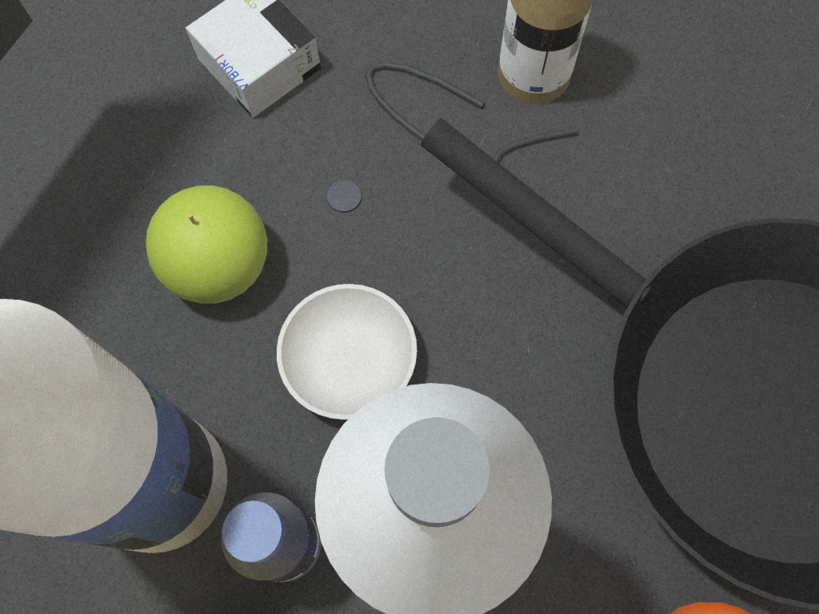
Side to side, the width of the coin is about 2.4 cm.
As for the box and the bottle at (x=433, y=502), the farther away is the box.
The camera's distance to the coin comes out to 61.6 cm.
